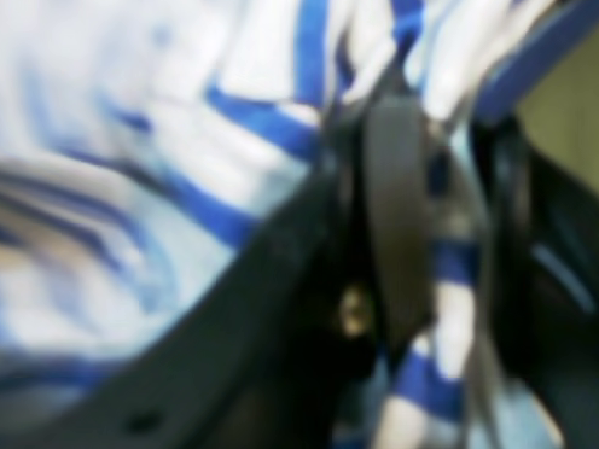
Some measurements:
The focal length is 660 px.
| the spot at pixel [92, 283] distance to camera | 15 cm |
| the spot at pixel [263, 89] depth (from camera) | 14 cm |
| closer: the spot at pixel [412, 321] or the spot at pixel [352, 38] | The spot at pixel [412, 321] |
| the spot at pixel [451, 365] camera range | 10 cm |
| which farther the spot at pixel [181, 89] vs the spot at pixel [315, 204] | The spot at pixel [181, 89] |
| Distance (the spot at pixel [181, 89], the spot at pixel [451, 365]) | 9 cm |
